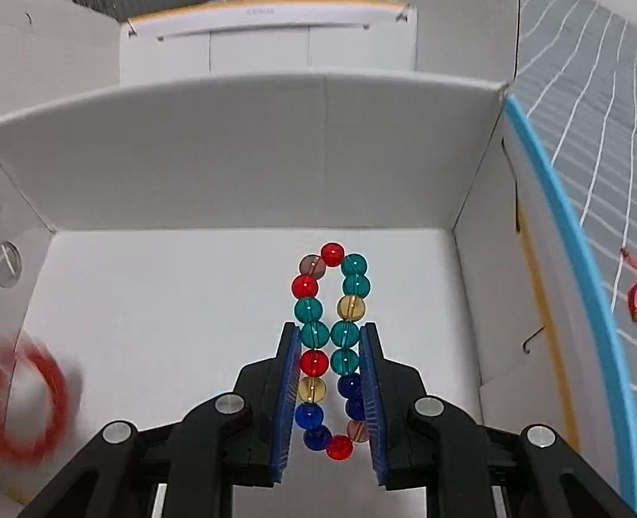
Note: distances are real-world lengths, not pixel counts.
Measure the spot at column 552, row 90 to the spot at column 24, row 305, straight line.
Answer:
66.2 centimetres or so.
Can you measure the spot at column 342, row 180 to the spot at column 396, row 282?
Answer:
Just about 7.3 centimetres.
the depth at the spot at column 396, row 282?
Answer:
Close to 23.2 centimetres.
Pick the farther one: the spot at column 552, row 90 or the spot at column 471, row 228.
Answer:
The spot at column 552, row 90 is more distant.
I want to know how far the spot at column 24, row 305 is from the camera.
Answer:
It's about 21.9 centimetres away.
